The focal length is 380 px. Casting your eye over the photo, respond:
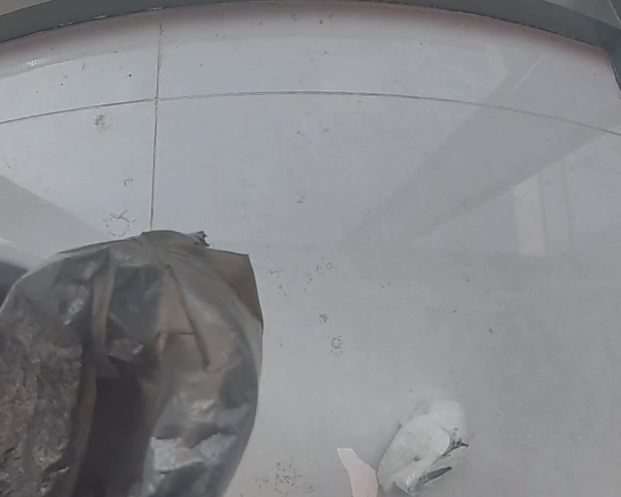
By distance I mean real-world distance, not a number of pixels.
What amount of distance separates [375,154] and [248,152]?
5.44 inches

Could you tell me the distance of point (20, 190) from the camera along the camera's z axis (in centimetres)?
37.5

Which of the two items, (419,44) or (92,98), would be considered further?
(419,44)

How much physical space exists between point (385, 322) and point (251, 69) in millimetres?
316

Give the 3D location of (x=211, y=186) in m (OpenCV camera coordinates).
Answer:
(-0.103, -0.068, 0.408)

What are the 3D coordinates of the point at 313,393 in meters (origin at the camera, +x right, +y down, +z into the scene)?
(0.009, 0.145, 0.385)

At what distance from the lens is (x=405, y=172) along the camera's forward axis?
0.443 m

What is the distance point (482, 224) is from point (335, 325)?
0.202 meters

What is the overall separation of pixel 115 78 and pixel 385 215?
13.88 inches

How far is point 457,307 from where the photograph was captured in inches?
16.74

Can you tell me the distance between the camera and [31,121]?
39.2 centimetres

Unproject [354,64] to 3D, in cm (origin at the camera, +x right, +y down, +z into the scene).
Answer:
(6.1, -21.4, 46.0)

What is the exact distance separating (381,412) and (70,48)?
57.9cm

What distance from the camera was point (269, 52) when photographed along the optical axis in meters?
0.449

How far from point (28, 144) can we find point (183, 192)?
21.8 centimetres

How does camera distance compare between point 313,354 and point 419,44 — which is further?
point 419,44

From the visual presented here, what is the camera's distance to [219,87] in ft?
1.417

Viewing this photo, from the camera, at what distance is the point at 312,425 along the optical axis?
37.9cm

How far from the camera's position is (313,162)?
0.429 meters

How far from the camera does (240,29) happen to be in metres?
0.451

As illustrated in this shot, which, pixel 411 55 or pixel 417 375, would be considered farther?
pixel 411 55
